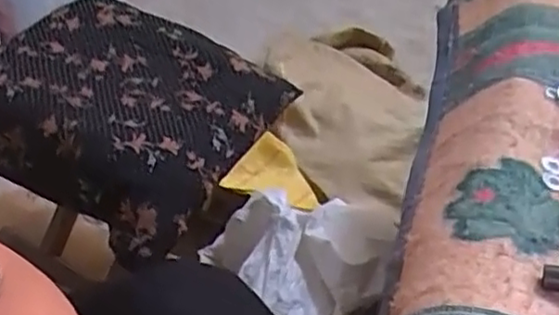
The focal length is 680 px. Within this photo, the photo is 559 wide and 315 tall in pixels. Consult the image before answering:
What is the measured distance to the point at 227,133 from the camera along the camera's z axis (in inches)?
30.51

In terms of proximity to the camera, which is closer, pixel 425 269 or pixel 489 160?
pixel 425 269

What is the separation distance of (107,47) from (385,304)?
524 mm

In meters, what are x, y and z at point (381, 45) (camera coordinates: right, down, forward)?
(0.199, -0.218, 1.333)

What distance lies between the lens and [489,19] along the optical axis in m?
0.72

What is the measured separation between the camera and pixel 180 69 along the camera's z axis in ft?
2.79

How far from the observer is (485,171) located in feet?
1.68

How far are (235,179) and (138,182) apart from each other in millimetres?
330

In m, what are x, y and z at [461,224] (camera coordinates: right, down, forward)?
(0.126, 0.047, 0.477)

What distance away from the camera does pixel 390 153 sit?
3.814 feet

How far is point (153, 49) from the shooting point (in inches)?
33.83

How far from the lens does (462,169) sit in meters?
0.54

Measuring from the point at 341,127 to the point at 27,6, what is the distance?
0.61 metres

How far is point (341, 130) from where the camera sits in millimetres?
1133

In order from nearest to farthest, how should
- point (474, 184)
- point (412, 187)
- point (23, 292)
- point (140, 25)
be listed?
point (23, 292) → point (474, 184) → point (412, 187) → point (140, 25)

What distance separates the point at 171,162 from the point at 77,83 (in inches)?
7.11

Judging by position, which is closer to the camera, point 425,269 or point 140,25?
point 425,269

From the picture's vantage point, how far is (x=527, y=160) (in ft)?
1.71

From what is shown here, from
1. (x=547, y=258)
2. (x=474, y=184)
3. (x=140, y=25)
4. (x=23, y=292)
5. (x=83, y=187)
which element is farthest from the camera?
(x=140, y=25)

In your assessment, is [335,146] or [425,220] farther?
[335,146]

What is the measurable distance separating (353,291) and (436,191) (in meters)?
0.27

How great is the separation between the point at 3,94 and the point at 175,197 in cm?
24.2

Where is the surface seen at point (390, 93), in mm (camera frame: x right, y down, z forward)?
(199, -115, 1222)
